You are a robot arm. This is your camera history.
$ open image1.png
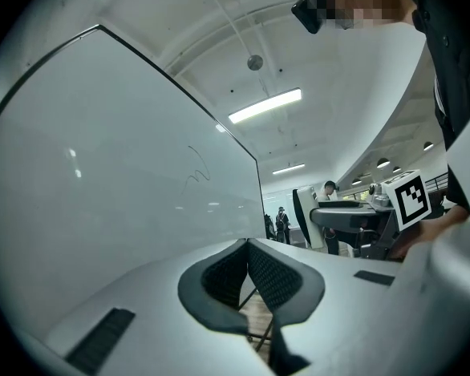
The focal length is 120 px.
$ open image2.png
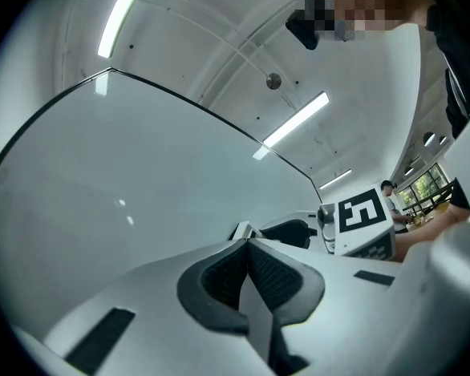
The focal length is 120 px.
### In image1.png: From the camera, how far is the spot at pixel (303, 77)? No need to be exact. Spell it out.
five feet

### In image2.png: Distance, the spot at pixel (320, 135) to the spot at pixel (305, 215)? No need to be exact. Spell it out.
twelve feet

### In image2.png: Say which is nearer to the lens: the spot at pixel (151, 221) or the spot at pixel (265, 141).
the spot at pixel (151, 221)

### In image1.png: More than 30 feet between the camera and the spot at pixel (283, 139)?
no

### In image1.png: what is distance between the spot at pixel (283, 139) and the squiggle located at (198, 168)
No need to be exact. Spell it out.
fourteen feet

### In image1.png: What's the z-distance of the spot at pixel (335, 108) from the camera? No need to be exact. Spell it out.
eight feet

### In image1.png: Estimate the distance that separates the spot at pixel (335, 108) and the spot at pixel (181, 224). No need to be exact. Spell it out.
fourteen feet

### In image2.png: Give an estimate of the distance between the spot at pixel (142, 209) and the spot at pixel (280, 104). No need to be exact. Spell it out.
nine feet

